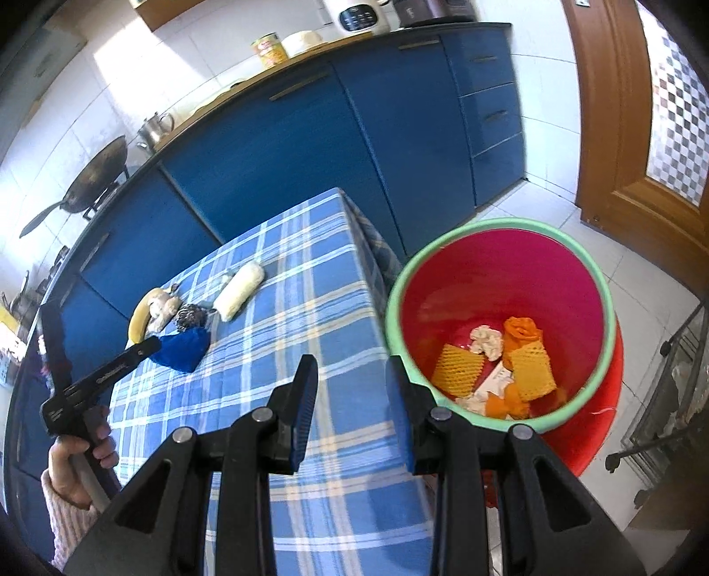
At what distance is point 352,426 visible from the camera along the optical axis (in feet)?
0.65

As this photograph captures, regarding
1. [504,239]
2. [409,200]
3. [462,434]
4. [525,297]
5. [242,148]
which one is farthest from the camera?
[409,200]

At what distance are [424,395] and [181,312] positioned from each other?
36.3 centimetres

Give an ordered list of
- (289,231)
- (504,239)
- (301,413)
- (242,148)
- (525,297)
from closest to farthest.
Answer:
(301,413)
(504,239)
(525,297)
(289,231)
(242,148)

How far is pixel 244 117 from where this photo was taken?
48.0cm

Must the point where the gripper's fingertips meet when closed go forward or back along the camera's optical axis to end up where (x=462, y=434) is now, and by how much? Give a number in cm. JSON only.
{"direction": "back", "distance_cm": 6.3}

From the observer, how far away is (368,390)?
0.21 m

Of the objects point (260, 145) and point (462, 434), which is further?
point (260, 145)

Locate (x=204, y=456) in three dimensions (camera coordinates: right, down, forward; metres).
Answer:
(-0.045, 0.049, 0.062)

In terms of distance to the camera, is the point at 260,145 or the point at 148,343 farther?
the point at 260,145

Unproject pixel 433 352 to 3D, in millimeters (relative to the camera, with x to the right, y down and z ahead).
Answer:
(128, 94, 415)

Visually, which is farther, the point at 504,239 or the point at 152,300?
the point at 152,300

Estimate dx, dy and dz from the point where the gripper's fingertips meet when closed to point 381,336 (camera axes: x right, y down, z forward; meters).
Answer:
(0.024, 0.003, 0.114)

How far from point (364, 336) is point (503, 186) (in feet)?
3.70

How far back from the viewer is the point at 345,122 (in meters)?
0.59

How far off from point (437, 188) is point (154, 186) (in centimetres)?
84.9

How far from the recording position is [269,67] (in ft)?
1.73

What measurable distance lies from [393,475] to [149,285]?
0.73 metres

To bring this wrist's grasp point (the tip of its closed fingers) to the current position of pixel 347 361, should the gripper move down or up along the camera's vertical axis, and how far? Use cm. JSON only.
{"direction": "down", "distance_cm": 2.4}

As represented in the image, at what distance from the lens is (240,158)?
0.54m

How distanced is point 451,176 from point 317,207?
2.092ft

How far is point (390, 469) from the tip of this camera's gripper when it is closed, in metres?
0.10

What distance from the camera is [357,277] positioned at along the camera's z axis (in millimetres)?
299

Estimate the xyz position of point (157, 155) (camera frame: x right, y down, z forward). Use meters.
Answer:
(-0.431, -0.304, 0.428)

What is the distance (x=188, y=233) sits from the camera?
576 mm

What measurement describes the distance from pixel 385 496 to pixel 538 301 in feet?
1.08

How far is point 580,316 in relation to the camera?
241mm
